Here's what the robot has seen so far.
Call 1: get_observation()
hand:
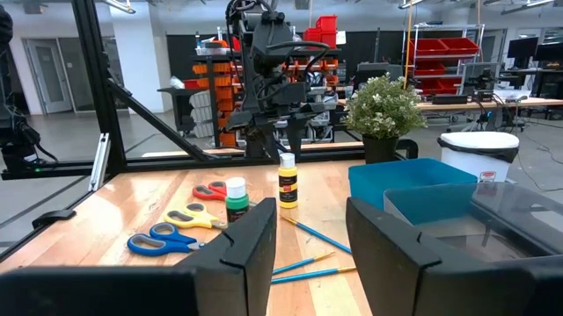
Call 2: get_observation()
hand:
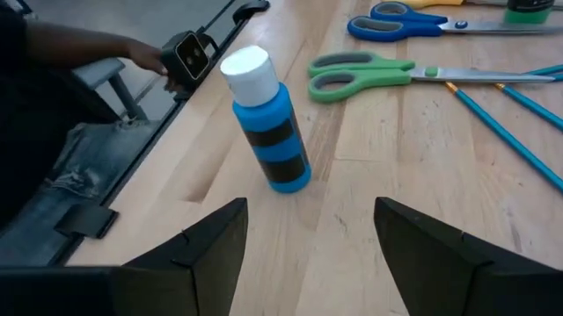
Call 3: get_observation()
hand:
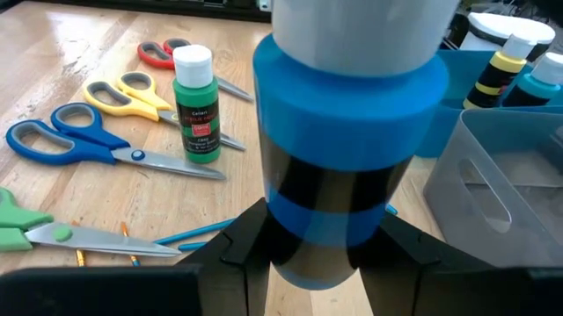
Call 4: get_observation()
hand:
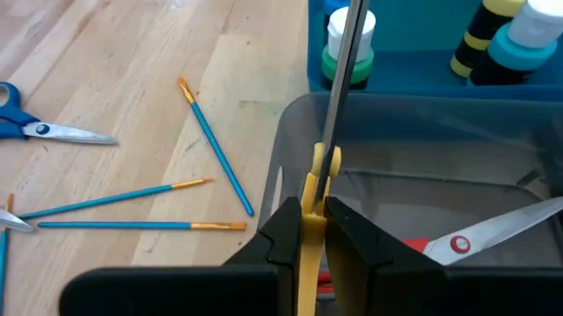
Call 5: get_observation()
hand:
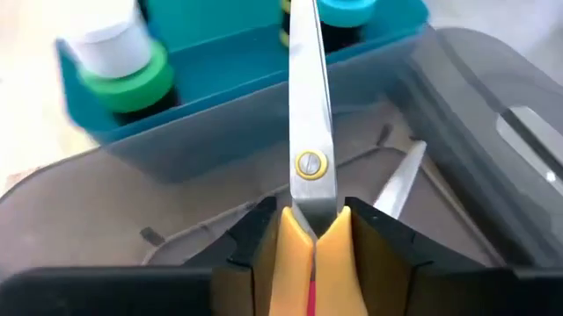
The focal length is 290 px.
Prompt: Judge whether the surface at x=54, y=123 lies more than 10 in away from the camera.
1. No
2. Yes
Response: 1

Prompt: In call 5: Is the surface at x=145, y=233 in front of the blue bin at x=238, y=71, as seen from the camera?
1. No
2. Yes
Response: 2

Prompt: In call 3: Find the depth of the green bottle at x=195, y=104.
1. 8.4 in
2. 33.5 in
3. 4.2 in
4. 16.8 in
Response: 1

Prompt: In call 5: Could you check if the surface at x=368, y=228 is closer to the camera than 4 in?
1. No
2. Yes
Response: 2

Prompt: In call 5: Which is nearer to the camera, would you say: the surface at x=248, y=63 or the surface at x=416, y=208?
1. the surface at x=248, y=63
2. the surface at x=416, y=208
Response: 2

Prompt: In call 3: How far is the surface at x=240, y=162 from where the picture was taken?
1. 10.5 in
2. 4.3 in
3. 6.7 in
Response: 1

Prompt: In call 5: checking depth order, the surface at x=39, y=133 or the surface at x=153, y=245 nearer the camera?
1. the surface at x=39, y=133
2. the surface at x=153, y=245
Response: 2

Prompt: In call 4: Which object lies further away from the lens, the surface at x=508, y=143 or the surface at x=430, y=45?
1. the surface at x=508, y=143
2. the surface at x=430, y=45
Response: 2

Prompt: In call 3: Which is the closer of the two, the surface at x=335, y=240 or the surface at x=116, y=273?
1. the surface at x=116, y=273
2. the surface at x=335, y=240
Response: 1

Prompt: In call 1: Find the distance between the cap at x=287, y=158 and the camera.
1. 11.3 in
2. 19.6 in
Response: 2

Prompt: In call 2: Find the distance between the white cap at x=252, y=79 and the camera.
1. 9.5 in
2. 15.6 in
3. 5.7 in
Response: 3

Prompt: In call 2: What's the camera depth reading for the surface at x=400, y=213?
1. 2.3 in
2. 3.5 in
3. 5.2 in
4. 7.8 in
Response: 2

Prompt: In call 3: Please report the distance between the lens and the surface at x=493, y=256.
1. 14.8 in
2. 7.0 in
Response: 2

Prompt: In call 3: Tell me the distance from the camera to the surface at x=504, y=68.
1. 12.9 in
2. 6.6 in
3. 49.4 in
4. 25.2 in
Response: 1

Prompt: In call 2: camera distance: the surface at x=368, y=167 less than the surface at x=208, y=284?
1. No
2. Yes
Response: 1

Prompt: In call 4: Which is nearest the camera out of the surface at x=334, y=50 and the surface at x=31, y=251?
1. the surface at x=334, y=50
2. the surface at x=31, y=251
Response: 1

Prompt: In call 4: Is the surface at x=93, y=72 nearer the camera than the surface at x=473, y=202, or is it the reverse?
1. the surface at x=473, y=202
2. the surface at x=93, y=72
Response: 1

